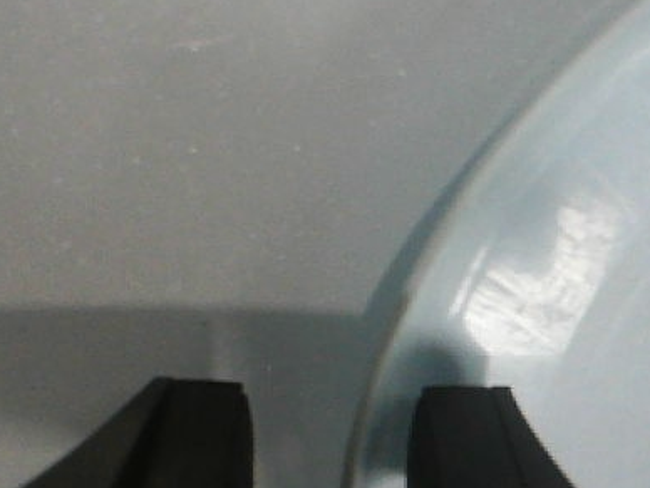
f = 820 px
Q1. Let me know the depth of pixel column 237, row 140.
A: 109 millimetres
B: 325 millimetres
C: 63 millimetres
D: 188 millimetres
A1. A

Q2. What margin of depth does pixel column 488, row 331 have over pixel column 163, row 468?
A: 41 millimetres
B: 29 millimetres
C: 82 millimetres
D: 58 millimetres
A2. B

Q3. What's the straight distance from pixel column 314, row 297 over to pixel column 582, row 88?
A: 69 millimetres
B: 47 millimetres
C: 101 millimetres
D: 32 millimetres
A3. B

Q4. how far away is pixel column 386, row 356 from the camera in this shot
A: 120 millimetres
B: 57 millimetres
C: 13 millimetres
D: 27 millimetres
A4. A

